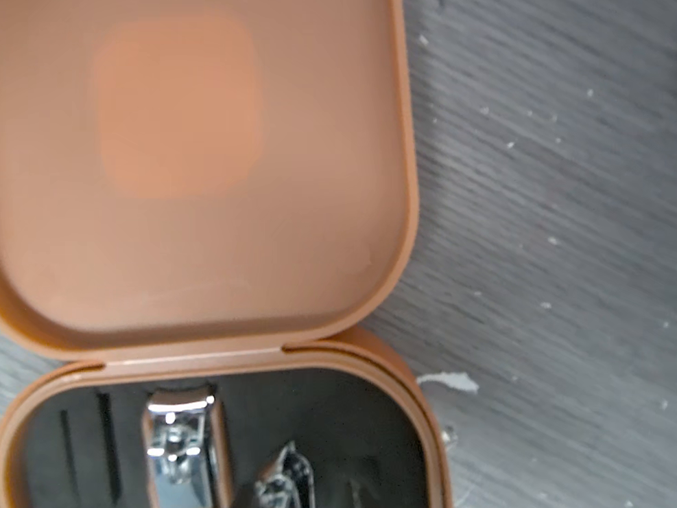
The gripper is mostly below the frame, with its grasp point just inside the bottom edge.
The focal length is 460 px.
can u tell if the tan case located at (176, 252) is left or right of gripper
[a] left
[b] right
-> [a] left
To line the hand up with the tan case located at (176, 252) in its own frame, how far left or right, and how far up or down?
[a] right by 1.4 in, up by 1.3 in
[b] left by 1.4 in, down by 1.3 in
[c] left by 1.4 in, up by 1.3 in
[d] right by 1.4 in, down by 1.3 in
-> [c] left by 1.4 in, up by 1.3 in
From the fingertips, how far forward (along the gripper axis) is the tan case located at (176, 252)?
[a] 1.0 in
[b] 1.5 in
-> [b] 1.5 in
